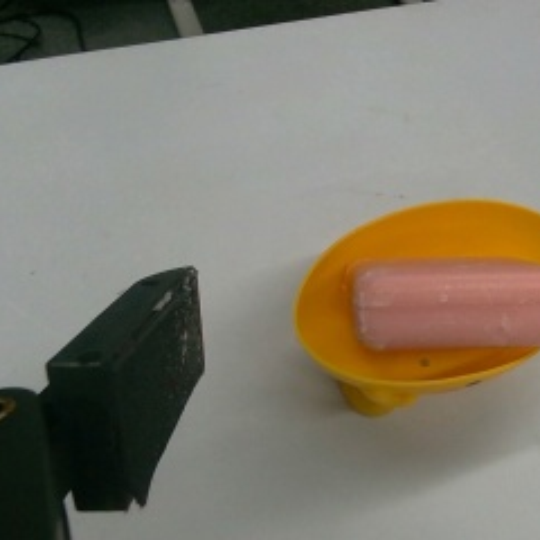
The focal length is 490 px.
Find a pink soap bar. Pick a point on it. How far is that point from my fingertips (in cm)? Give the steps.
Where the fingertips would meet: pixel (372, 302), depth ≈ 11.4 cm
Pink soap bar: pixel (430, 302), depth ≈ 16.2 cm
Ahead = object depth - fingertip depth = 16.2 - 11.4 = 4.8 cm
Right of the fingertips ≈ 2.4 cm
Down from the fingertips ≈ 0.3 cm
Straight-line distance = √(ahead² + right² + down²) = √(4.8² + 2.4² + 0.3²) = 5.4 cm
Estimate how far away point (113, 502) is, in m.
0.069
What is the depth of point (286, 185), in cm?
28.0
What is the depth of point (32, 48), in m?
1.388
